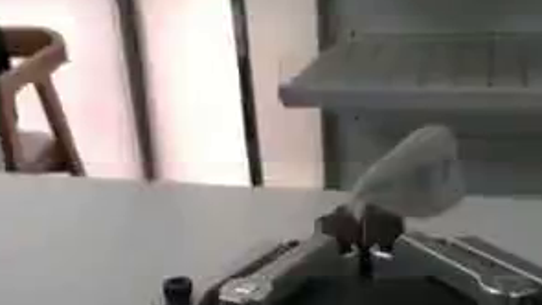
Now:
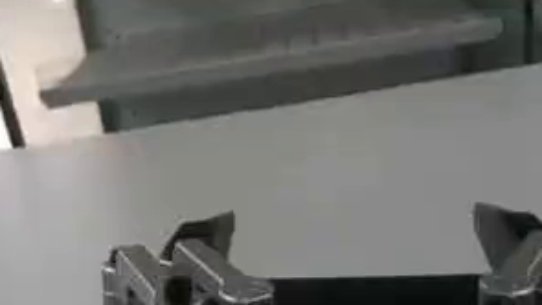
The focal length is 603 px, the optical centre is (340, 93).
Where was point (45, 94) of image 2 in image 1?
[282, 91]
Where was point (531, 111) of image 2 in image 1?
out of view
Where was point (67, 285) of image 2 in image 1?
out of view
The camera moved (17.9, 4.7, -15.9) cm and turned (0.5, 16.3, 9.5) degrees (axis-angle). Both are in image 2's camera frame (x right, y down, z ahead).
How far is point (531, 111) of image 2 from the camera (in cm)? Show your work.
Same point in image 1: out of view, so can't triangulate
Depth ≈ 52.5 cm
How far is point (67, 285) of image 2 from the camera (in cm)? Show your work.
Same point in image 1: out of view, so can't triangulate
Depth ≈ 36.2 cm
